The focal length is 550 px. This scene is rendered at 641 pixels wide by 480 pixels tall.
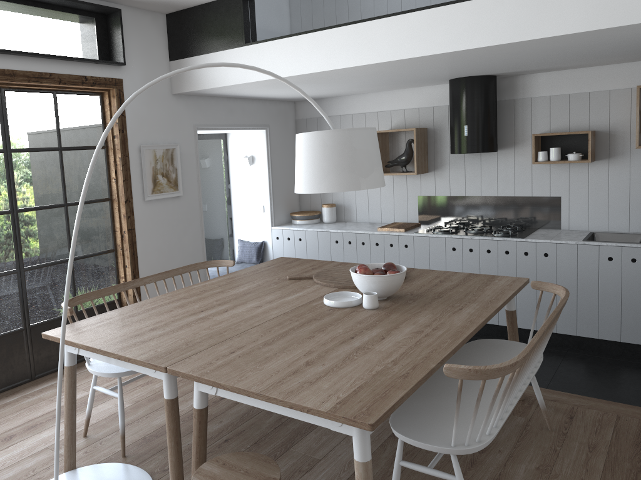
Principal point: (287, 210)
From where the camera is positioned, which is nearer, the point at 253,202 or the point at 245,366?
the point at 245,366

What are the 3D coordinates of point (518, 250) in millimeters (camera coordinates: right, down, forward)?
(1930, 340, 4638)

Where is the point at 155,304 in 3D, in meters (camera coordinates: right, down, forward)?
(-0.77, 0.55, 3.21)

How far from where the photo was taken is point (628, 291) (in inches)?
165

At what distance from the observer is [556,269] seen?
448 cm

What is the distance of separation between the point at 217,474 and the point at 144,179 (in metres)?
3.11

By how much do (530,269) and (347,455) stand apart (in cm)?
254

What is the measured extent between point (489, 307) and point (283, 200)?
374 centimetres

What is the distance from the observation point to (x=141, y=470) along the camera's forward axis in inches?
111

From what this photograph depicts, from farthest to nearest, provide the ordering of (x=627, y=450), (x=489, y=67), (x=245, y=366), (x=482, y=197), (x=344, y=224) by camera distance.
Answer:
(x=344, y=224) → (x=482, y=197) → (x=489, y=67) → (x=627, y=450) → (x=245, y=366)

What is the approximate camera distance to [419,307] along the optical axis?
113 inches

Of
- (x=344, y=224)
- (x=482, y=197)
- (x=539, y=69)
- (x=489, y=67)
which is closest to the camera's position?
(x=489, y=67)

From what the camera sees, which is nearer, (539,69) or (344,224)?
(539,69)

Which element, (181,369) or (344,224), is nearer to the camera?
(181,369)

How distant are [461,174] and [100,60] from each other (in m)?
3.45

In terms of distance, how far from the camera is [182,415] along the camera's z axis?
3.43 metres

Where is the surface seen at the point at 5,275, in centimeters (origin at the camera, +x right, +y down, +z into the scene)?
(-201, 46, 393)

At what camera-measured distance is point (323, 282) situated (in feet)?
11.3

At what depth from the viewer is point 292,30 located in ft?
13.8

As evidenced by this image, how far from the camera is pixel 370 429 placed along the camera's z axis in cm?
171

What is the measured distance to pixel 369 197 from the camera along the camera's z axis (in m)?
6.04

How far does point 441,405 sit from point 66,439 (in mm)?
1891

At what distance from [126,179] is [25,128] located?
0.86 meters
